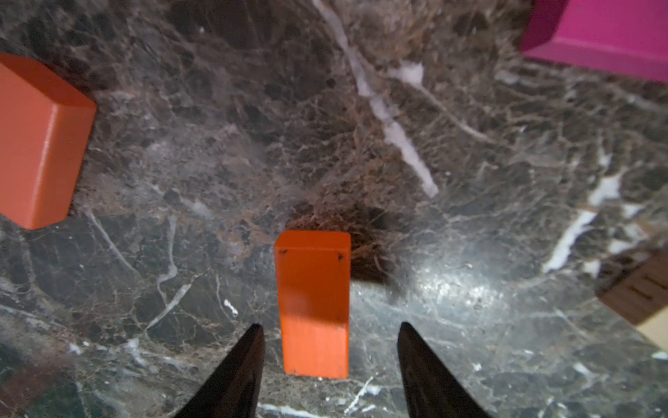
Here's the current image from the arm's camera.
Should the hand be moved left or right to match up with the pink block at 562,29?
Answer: right
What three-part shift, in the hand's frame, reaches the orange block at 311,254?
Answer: 0.6cm left; 3.2cm up; 0.8cm forward
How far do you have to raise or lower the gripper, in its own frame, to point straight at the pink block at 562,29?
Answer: 9.8cm up
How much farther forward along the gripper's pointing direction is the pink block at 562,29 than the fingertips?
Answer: 1.0cm
